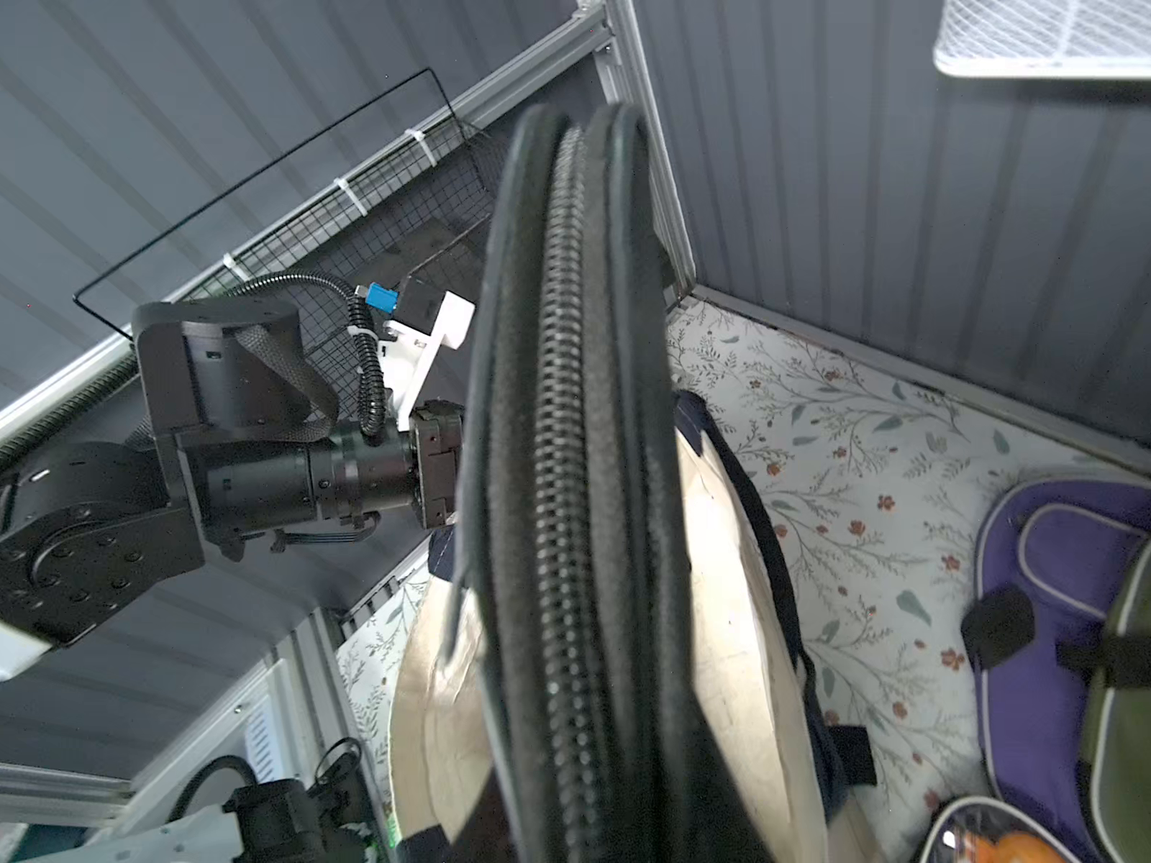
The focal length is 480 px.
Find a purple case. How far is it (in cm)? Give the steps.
Position in the image: (1065, 531)
Edge pixels: (1013, 804), (1097, 478)
Span in pixels = sqrt((1097 - 1013)^2 + (804 - 478)^2) = 337 px
Actual span ≈ 27.1 cm
Depth = focal length * actual span / span in pixels = 480 * 27.1 / 337 = 38.6 cm
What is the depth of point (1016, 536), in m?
0.429
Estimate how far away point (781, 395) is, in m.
0.634
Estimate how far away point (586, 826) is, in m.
0.054
